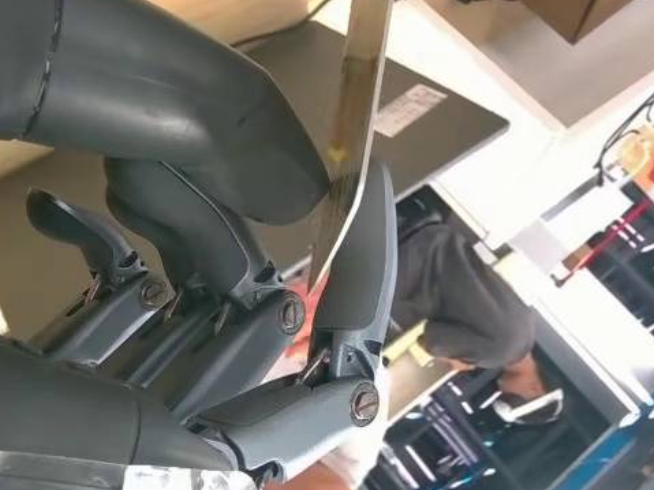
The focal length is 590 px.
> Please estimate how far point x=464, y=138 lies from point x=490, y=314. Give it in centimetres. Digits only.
181.6
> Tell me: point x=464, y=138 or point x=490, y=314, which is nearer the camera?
point x=464, y=138
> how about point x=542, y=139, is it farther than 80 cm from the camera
Nope
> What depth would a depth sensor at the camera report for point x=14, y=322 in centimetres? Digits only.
36.6
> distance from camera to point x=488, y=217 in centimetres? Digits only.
67.6
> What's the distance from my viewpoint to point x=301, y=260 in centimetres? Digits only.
35.7
